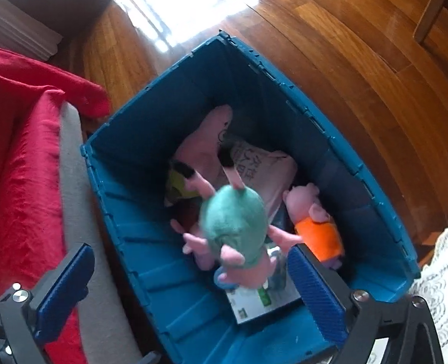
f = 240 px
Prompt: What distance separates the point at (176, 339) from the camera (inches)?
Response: 12.9 inches or so.

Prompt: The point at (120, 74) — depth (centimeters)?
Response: 90.1 centimeters, roughly.

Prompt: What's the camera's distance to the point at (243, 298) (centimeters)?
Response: It's 46.5 centimeters away.

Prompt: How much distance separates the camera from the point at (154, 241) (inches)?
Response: It's 18.3 inches away.

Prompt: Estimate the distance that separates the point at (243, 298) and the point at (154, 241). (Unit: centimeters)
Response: 22.6 centimeters or so.

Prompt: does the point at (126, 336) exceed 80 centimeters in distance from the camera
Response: no

